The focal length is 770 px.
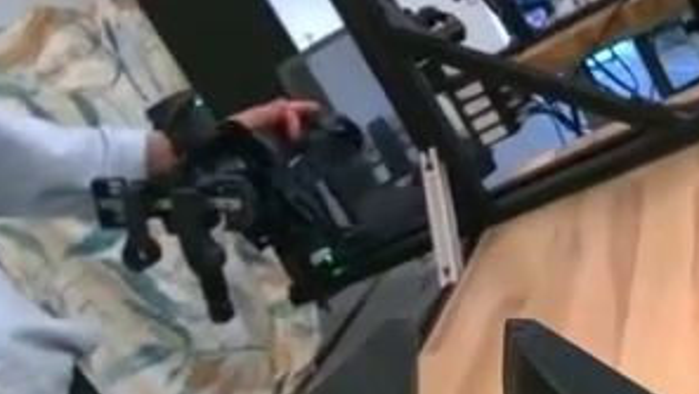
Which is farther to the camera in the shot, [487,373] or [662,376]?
[487,373]

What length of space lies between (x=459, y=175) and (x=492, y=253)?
0.106 meters

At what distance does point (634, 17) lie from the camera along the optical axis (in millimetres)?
1631

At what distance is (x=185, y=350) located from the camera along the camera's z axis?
9.523 ft

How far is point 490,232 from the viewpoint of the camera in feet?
2.667

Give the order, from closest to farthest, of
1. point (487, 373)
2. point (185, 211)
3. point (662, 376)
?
1. point (662, 376)
2. point (487, 373)
3. point (185, 211)

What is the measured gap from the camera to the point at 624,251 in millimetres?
584

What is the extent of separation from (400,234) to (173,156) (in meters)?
0.286

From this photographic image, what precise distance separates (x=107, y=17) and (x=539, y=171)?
2.915 meters

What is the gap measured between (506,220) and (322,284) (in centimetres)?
25.6

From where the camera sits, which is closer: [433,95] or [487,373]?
[487,373]

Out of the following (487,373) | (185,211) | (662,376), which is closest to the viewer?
(662,376)

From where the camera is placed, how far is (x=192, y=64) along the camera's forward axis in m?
3.566

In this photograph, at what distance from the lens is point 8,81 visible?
2940 millimetres

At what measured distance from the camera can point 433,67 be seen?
0.803 m

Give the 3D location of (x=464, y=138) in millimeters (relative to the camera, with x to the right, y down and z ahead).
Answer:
(123, -62, 822)

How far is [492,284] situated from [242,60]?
117.53 inches

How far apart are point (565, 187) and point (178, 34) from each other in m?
3.049

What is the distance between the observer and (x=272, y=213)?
88.3 centimetres

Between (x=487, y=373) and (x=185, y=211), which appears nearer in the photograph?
(x=487, y=373)

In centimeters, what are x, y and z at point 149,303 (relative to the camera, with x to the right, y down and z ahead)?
(-73.0, 39.3, 287.6)

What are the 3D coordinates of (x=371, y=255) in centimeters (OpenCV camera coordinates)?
(2.8, 7.2, 93.1)

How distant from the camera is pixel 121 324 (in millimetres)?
2748
